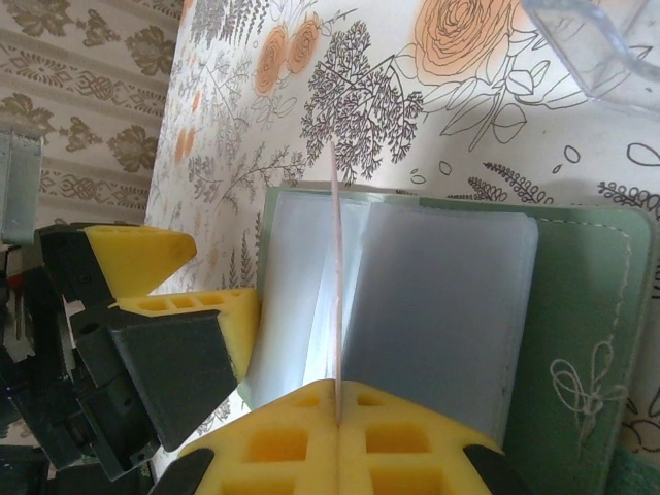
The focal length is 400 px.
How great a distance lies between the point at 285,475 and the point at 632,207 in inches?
2.98

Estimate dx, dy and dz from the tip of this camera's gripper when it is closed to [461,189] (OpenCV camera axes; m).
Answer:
(0.033, -0.051, 0.014)

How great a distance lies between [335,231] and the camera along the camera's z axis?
0.407ft

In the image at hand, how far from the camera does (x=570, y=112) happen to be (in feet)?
0.281

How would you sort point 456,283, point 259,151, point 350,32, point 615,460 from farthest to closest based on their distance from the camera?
point 259,151
point 350,32
point 456,283
point 615,460

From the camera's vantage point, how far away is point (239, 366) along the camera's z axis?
16.9 centimetres

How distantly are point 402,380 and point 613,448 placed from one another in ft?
0.150

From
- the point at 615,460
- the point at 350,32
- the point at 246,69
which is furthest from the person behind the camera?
the point at 246,69

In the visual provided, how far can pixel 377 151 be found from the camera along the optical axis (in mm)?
139

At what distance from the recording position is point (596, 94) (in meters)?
0.082

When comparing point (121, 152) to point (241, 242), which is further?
point (121, 152)

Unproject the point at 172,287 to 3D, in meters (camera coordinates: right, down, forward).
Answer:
(-0.144, 0.036, 0.360)

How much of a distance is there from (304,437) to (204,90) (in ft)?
1.165

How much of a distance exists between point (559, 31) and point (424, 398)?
9.1 centimetres

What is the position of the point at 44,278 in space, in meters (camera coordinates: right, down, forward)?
(-0.124, 0.014, 0.172)

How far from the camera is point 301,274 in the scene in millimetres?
145

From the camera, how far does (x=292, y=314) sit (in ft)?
0.482

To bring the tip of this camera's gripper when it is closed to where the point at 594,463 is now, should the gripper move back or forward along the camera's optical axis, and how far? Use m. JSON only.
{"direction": "back", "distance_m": 0.021}

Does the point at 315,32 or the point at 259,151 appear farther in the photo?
the point at 259,151

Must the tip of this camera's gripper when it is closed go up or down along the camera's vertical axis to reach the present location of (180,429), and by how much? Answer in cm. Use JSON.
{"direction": "down", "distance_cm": 3.6}

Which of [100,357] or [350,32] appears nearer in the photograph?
[100,357]

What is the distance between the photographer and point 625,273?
0.073 m

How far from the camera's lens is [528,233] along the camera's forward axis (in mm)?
82

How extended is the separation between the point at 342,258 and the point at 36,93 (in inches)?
23.03

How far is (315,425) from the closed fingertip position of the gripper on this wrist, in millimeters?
24

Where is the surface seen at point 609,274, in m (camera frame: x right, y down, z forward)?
(0.051, 0.005, 0.073)

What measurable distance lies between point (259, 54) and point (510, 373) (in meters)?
0.240
